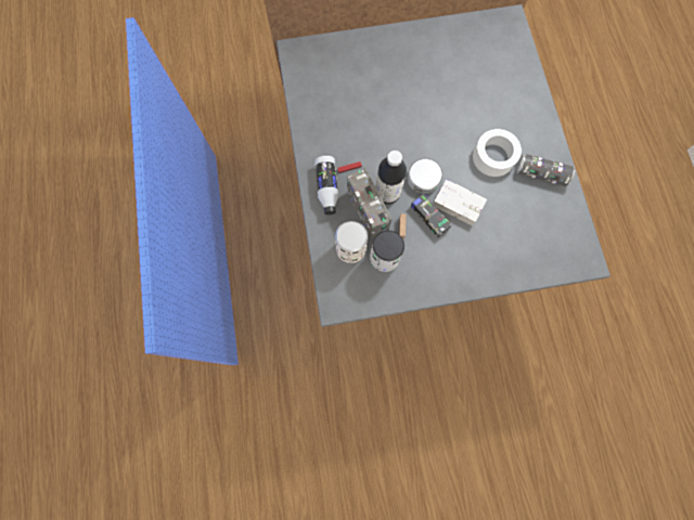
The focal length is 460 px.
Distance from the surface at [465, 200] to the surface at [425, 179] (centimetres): 11 cm
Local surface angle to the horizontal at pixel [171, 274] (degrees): 90°
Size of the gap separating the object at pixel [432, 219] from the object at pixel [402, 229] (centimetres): 3 cm
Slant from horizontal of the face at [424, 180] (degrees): 0°
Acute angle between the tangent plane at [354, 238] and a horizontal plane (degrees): 0°
